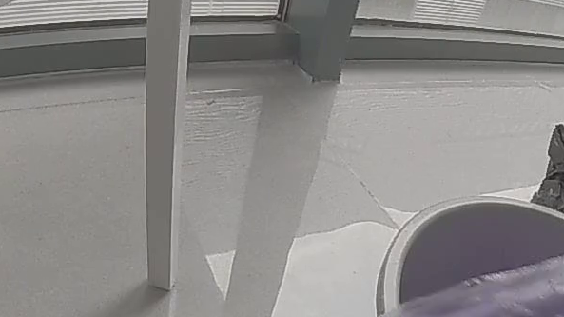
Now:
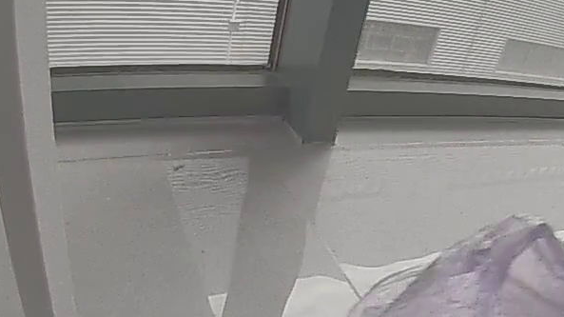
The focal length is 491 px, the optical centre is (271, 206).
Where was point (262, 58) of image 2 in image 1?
[273, 9]
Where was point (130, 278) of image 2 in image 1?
[188, 186]
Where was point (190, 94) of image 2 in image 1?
[214, 41]
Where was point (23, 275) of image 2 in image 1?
[150, 152]
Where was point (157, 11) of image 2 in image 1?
out of view
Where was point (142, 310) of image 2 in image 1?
[201, 209]
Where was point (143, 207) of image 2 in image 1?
[187, 133]
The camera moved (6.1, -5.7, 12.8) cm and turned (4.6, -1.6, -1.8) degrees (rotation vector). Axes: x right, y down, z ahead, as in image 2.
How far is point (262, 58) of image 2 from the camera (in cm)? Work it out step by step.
Same point in image 1: (273, 9)
Lens distortion: too large to triangulate
Estimated depth: about 88.7 cm
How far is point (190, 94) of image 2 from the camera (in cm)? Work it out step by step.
Same point in image 1: (214, 41)
Lens distortion: small
Without the rotation = (214, 41) rotated by (-4.6, 1.6, 1.8) degrees = (233, 83)
Parallax in x = 233 - 190 = 43 px
Pixels from centre = 233 - 271 = -38 px
Depth = (focal length * move right - pixels from centre * move ahead) / parallax = (491 * 6.1 - (-38) * 12.8) / 43 = (2995.1 - (-486.4)) / 43 = 3481.5 / 43 = 81.0 cm
